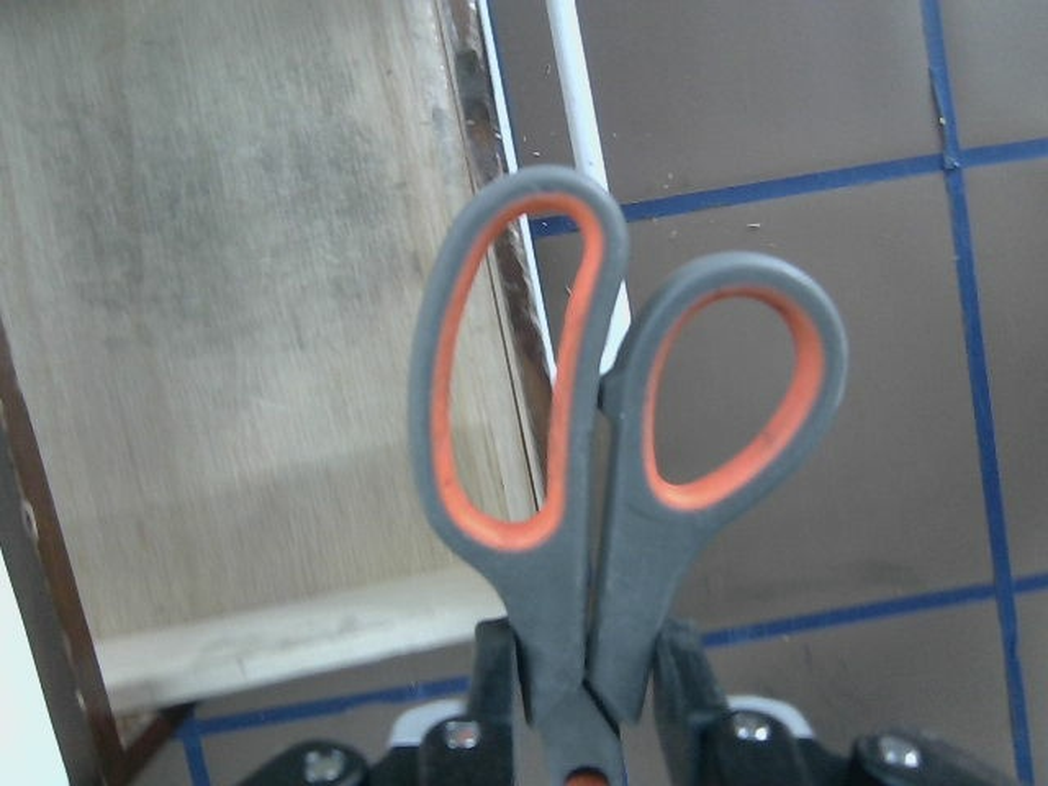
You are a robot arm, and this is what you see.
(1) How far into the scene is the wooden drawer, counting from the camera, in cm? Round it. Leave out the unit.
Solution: 28
